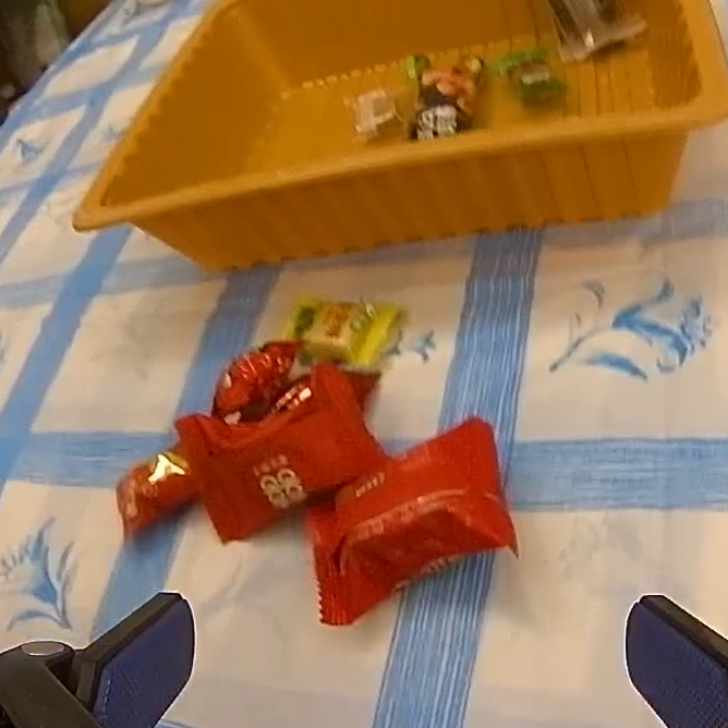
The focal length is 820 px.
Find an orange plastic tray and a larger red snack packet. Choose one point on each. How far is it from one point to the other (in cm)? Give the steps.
Orange plastic tray: pixel (287, 73), depth ~ 46.3 cm
Larger red snack packet: pixel (432, 506), depth ~ 23.2 cm
Offset in the image plane ~ 24.6 cm
Depth offset = 46.3 - 23.2 = 23.1 cm
Distance = sqrt(offset in the image plane**2 + depth offset**2) = sqrt(24.6**2 + 23.1**2) = 33.7 cm
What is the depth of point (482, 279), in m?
0.322
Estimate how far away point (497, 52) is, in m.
0.419
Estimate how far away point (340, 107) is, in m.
0.436
